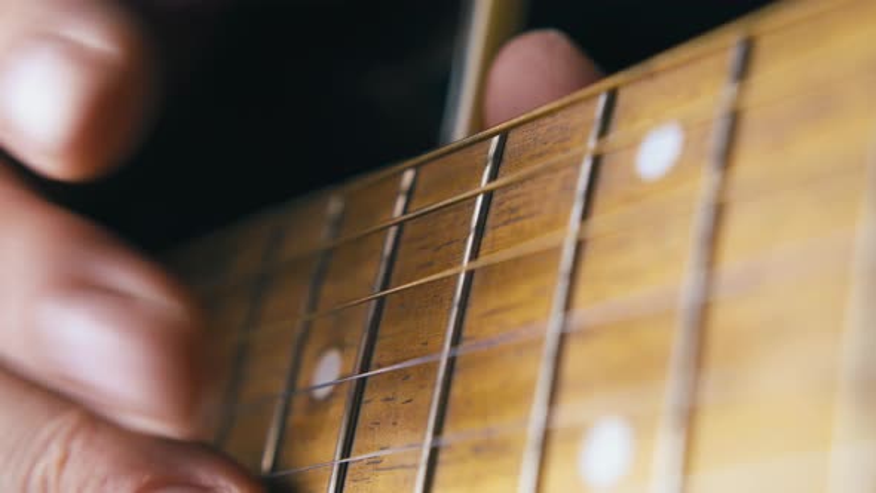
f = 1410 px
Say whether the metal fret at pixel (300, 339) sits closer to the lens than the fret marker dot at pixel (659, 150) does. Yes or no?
No.
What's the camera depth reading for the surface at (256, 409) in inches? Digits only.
8.6
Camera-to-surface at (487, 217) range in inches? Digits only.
7.1
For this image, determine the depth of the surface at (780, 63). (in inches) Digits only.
6.0
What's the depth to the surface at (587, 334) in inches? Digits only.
6.2
